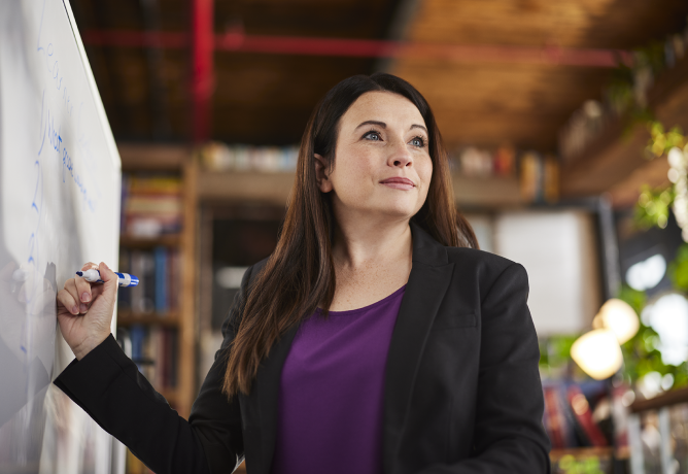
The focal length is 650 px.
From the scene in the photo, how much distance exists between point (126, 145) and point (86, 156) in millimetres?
3419

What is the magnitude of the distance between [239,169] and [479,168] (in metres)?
1.89

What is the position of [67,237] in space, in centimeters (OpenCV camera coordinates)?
(-44, 0, 104)

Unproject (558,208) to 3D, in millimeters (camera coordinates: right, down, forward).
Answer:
(1723, -227, 5188)

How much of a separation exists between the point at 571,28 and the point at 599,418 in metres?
2.64

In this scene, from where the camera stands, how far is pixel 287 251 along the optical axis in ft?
4.24

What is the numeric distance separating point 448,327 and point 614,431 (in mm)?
3825

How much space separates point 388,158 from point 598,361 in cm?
355

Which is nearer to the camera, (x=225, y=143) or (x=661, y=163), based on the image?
(x=661, y=163)

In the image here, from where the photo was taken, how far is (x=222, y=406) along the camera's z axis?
1.19 metres

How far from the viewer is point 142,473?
11.5 feet

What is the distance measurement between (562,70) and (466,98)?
2.44ft

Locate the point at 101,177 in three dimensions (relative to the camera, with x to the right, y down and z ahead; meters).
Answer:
(-0.52, -0.13, 1.39)

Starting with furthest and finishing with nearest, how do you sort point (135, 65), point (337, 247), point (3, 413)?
point (135, 65) → point (337, 247) → point (3, 413)

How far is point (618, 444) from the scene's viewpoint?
4238mm

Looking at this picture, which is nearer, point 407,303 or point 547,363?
point 407,303

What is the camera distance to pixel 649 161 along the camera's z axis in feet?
14.9

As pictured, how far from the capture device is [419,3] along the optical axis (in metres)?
3.92

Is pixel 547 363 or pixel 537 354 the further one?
pixel 547 363

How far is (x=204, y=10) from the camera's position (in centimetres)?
395

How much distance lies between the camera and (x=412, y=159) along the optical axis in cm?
118

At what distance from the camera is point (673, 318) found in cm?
617

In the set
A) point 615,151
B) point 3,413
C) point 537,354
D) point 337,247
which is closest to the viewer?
point 3,413
